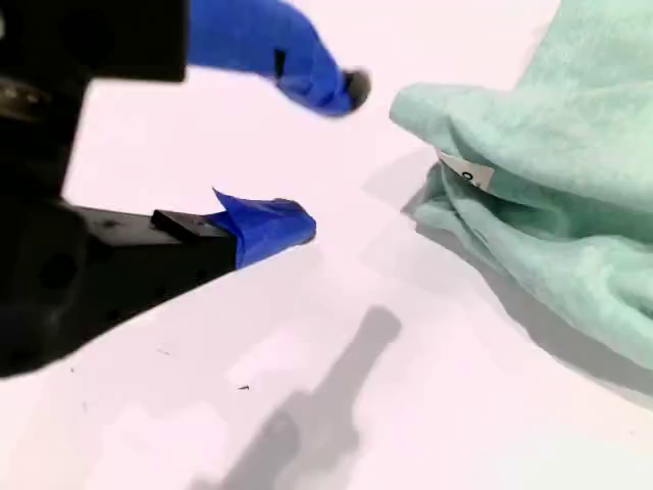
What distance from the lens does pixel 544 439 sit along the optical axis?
0.102 meters

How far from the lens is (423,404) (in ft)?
0.394

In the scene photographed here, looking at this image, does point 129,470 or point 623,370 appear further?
point 129,470

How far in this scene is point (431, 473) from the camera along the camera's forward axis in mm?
109

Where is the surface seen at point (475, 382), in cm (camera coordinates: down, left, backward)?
(4.2, -3.3, -11.5)

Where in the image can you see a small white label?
[465,170]

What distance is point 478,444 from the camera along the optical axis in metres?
0.108

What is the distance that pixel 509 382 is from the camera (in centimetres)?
11.1

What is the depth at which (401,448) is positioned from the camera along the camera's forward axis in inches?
4.54

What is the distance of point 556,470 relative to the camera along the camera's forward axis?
0.325ft

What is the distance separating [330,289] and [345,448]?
5.4 cm

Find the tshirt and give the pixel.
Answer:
(542, 152)

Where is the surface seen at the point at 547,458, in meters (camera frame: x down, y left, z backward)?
(0.055, -0.044, -0.101)

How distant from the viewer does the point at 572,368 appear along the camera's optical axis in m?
0.108

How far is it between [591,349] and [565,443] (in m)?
0.025

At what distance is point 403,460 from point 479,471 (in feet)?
0.061

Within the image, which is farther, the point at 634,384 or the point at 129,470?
the point at 129,470
